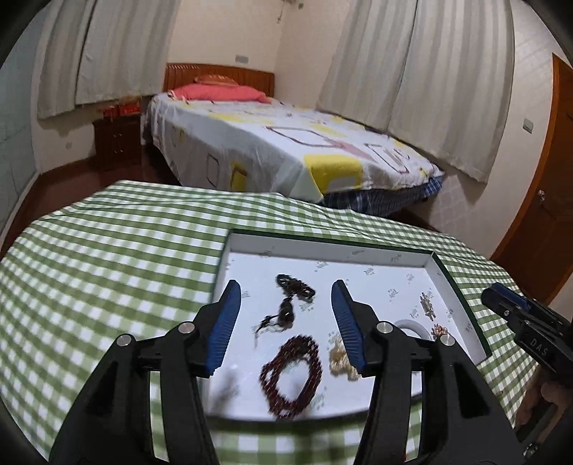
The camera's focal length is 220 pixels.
Operator: The spot at (339, 344) closer than the spot at (146, 170)?
Robot: yes
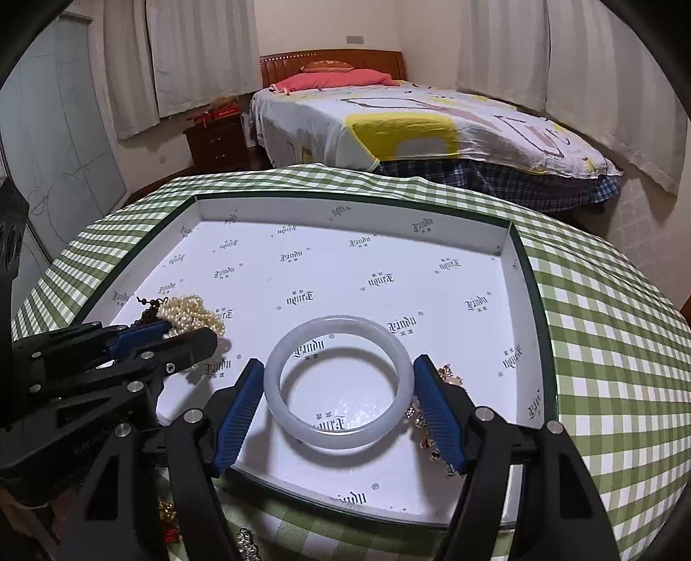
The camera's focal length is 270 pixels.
Operator: The spot at (518, 322) closer than the spot at (512, 184)?
Robot: yes
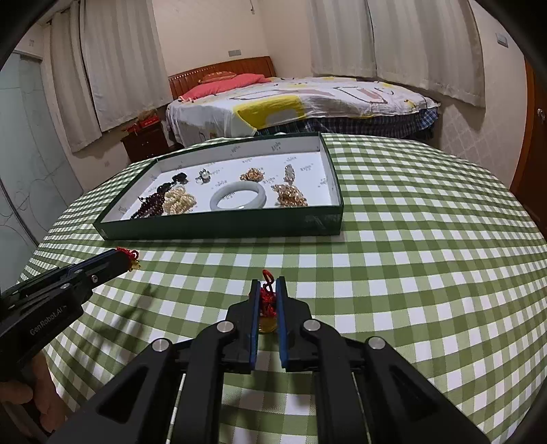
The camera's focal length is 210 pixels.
Operator: The spot at (291, 266) closer than the spot at (306, 356)?
Robot: no
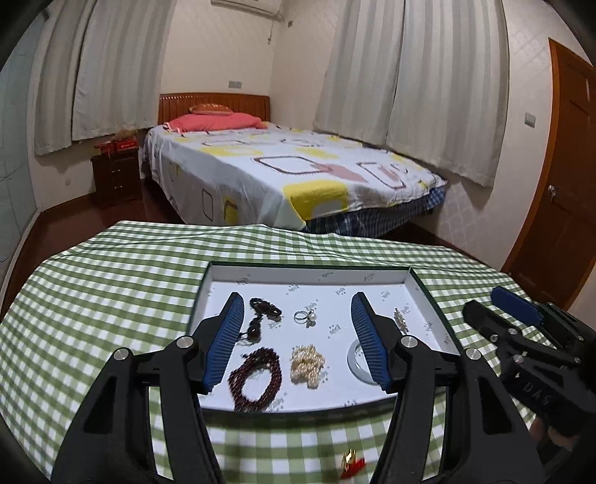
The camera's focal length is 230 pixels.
Operator: The spot at (177, 105) closer than the spot at (405, 302)?
Robot: no
